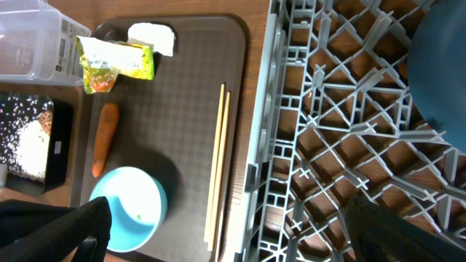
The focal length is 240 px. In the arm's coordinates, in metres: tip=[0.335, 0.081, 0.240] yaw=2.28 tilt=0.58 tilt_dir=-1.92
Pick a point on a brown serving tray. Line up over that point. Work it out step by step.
Brown serving tray: at (162, 144)
Spot straight below the gripper: (285, 166)
Gap right in the image ≈ -0.198 m
Gap up in the image ≈ 0.029 m
Image right, in the arm's axes = (cos(yaw), sin(yaw)) = (cos(2.28), sin(2.28)) = (-0.651, 0.759)
Image up, in the arm's axes = (-sin(yaw), cos(yaw)) = (-0.759, -0.651)
Move = gap right · image right + gap up · image up = -0.198 · (-0.651, 0.759) + 0.029 · (-0.759, -0.651) = (0.107, -0.169) m
New position = tip + move = (0.335, 0.081) + (0.107, -0.169) = (0.442, -0.088) m
Length of the move = √(0.107² + (-0.169)²) = 0.200 m
Lined up to begin with (within 0.02 m)? 0.200 ≥ 0.02, so no
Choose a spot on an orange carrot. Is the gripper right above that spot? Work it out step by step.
Orange carrot: at (109, 118)
Spot straight below the gripper: (285, 166)
Gap right in the image ≈ -0.287 m
Gap up in the image ≈ 0.071 m
Image right, in the arm's axes = (cos(yaw), sin(yaw)) = (cos(2.28), sin(2.28)) = (-0.651, 0.759)
Image up, in the arm's axes = (-sin(yaw), cos(yaw)) = (-0.759, -0.651)
Move = gap right · image right + gap up · image up = -0.287 · (-0.651, 0.759) + 0.071 · (-0.759, -0.651) = (0.133, -0.264) m
New position = tip + move = (0.335, 0.081) + (0.133, -0.264) = (0.468, -0.183) m
Length of the move = √(0.133² + (-0.264)²) = 0.296 m
Lined up (within 0.02 m)? 0.296 ≥ 0.02, so no
